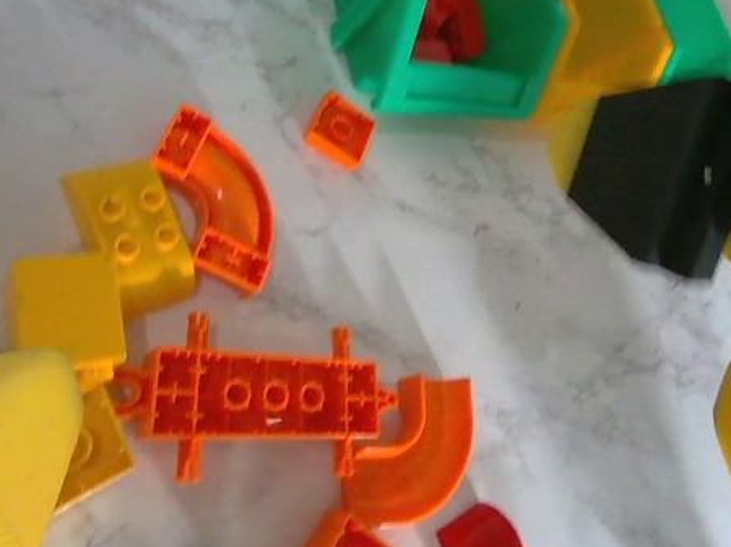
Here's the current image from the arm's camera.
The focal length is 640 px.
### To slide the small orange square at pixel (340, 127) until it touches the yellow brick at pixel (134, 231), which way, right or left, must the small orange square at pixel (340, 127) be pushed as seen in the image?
left

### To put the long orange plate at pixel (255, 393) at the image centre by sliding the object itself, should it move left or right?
right

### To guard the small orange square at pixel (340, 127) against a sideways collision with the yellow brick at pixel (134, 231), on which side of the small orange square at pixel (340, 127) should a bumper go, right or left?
left

